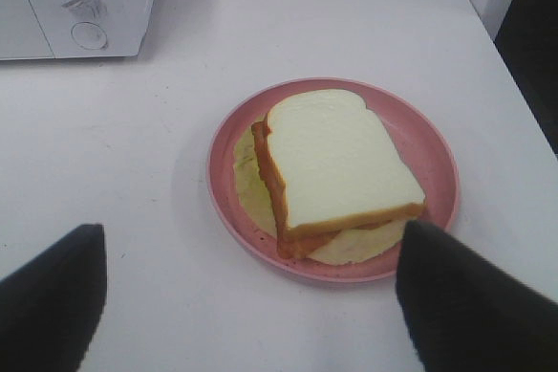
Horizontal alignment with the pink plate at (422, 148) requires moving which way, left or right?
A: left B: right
B
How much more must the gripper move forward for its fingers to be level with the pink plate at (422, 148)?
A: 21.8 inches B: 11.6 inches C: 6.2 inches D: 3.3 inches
B
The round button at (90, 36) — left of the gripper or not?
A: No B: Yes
B
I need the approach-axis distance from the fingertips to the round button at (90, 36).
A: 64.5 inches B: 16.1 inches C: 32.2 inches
B
